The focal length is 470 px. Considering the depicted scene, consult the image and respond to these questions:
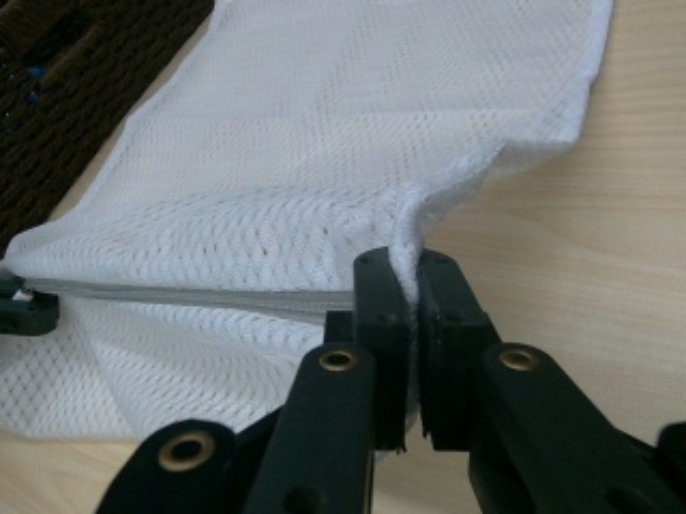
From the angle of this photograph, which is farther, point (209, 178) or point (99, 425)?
point (209, 178)

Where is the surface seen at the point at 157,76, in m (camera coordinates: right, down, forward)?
(-0.193, -0.189, 0.491)

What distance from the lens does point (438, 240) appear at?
23.6 centimetres

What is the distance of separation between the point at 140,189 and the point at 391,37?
9.05 inches

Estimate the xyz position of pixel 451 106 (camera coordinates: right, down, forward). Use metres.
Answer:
(0.067, -0.093, 0.285)

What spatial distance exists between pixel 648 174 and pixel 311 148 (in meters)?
0.198

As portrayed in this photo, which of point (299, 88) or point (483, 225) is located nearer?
point (483, 225)

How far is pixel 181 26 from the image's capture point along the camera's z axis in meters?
0.509

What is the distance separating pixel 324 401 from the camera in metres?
0.063

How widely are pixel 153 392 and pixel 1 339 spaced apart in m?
0.135

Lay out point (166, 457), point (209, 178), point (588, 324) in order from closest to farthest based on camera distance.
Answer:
point (166, 457)
point (588, 324)
point (209, 178)

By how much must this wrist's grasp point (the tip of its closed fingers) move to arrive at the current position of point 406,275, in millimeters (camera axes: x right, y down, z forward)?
(1, -2, -9)

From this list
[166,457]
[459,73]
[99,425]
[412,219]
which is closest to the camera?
[166,457]

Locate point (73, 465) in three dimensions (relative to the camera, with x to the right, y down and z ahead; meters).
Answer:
(-0.141, 0.110, 0.248)

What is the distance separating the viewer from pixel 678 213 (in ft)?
0.638

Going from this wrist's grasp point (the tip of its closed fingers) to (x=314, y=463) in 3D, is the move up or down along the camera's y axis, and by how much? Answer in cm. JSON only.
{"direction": "down", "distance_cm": 1.7}

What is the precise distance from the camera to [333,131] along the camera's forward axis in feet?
1.040

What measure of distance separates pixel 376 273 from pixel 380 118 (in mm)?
228

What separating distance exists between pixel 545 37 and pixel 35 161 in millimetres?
406

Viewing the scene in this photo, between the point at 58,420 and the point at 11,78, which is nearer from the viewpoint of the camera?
the point at 58,420

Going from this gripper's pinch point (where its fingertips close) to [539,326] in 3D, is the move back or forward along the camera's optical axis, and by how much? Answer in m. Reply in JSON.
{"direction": "forward", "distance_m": 0.080}

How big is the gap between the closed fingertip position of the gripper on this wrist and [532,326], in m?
0.108

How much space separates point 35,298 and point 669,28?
38.9 centimetres

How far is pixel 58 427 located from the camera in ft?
0.852

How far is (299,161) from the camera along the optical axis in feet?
1.031

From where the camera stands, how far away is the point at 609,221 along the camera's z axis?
0.672 ft

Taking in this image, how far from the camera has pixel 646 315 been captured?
0.178m
